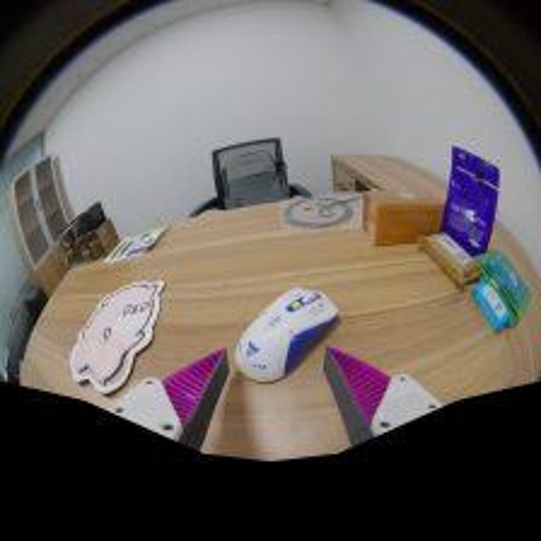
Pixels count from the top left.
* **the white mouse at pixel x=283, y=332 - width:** 0.061 meters.
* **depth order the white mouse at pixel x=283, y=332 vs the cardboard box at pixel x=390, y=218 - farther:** The cardboard box.
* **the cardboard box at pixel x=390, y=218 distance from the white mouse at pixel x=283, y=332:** 0.274 meters.
